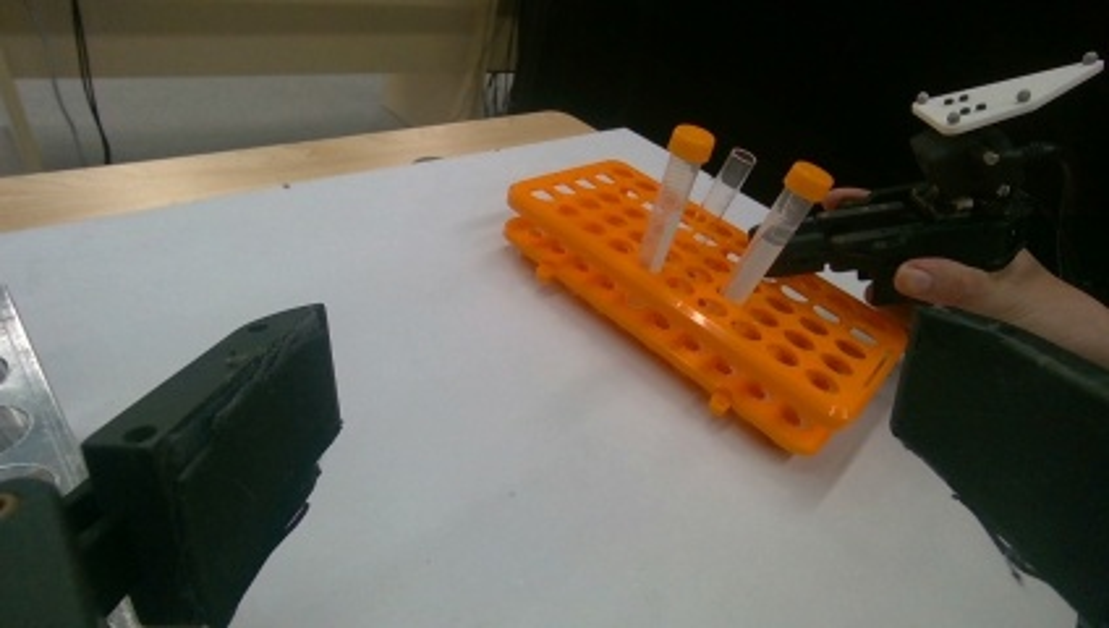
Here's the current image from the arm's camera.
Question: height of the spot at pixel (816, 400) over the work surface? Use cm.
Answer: 4.8 cm

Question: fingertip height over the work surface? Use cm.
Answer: 15.0 cm

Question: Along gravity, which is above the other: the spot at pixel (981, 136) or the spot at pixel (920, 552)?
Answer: The spot at pixel (981, 136)

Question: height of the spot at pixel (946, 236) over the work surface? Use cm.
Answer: 11.5 cm

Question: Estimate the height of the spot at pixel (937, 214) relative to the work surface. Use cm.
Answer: 11.9 cm

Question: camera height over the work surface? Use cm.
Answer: 21.6 cm

